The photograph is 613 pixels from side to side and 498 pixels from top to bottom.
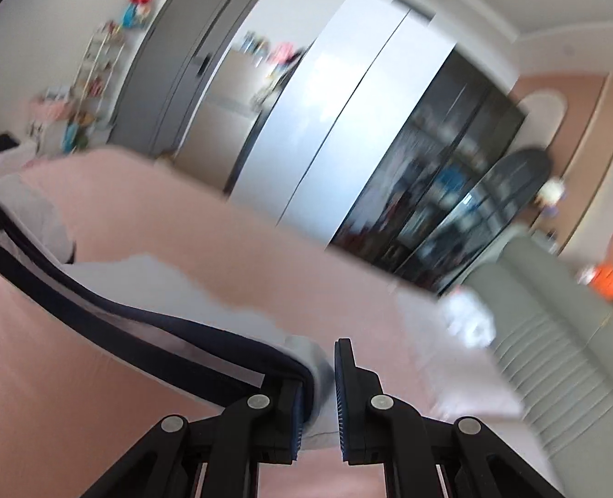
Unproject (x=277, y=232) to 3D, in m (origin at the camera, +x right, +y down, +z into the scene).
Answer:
(-0.120, -0.069, 1.179)

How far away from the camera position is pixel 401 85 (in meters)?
1.593

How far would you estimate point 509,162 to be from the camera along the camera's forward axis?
1.610m

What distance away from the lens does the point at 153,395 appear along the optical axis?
364 millimetres

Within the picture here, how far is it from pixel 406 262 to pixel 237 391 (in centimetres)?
222.2

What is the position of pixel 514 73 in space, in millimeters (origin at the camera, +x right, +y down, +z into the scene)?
(1900, -1757, 1785)

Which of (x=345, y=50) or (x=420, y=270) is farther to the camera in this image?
(x=420, y=270)

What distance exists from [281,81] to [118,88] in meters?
1.692

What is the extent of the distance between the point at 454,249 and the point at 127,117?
314.1 centimetres

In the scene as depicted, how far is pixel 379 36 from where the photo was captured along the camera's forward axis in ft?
4.741

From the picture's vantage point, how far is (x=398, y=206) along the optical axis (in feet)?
6.578

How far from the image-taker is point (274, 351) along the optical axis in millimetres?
95

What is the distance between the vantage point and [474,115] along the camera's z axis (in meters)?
1.685

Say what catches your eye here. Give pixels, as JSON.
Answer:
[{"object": "waistband", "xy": [120, 316]}, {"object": "grey padded headboard", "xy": [580, 367]}]

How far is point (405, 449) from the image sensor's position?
0.165 ft

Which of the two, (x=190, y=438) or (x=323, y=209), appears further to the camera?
(x=323, y=209)

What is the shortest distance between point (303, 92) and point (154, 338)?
1845mm

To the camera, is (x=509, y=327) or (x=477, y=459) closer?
(x=477, y=459)
